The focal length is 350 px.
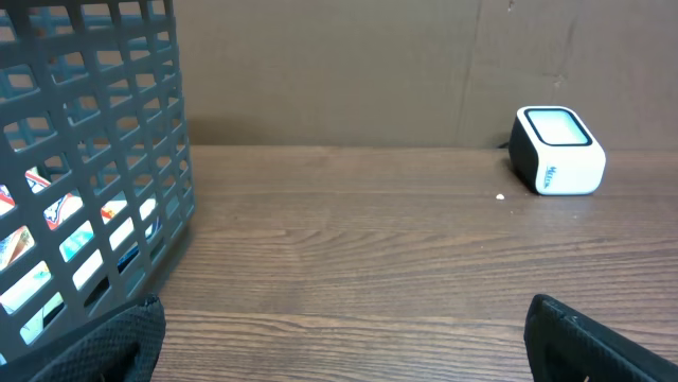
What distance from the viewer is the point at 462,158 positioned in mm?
567

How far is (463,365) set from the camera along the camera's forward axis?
259mm

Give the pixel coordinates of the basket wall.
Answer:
[91, 159]

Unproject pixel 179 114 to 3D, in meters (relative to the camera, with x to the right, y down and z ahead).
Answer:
(-0.145, -0.070, 0.309)

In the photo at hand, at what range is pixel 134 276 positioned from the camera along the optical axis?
27.3 cm

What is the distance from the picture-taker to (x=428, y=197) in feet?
1.526

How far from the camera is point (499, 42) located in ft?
1.724

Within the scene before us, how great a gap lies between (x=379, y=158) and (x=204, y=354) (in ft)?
1.291

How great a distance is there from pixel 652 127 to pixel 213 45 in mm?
748

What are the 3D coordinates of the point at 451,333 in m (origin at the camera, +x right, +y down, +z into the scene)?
(0.093, 0.117, 0.284)

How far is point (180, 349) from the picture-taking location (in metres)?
0.272

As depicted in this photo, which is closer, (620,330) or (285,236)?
(620,330)

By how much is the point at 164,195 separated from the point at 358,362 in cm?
21.5

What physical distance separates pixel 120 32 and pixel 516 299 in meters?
0.378

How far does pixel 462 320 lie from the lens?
0.294m

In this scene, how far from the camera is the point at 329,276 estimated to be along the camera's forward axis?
34.1cm

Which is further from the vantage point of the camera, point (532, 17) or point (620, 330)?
point (532, 17)

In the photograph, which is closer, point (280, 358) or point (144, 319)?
point (144, 319)

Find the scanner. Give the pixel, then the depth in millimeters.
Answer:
[556, 151], 441 millimeters
